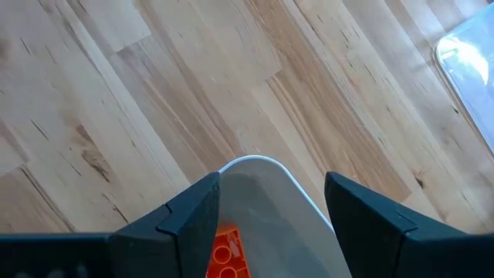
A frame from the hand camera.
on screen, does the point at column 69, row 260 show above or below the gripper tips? below
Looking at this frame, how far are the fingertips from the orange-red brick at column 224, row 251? 11 centimeters
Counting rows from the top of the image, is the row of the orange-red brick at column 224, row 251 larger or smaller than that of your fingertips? larger
